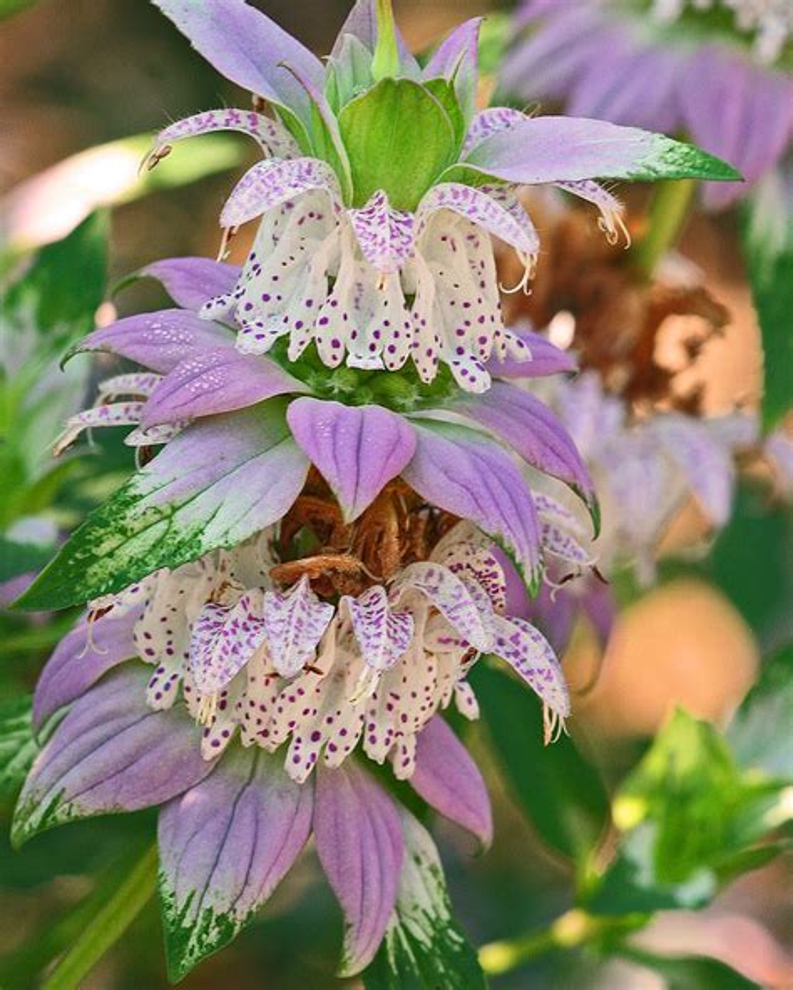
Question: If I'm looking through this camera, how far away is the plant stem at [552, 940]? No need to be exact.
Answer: It's about 0.30 meters away.

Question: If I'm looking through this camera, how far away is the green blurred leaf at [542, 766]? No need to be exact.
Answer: It's about 0.31 meters away.

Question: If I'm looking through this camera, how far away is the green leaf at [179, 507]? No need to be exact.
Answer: It's about 0.21 meters away.

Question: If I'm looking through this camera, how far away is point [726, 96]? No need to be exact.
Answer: It's about 0.30 meters away.

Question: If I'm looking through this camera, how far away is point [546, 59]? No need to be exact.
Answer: It's about 0.32 meters away.

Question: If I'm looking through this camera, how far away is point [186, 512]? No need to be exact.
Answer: It's about 0.21 meters away.

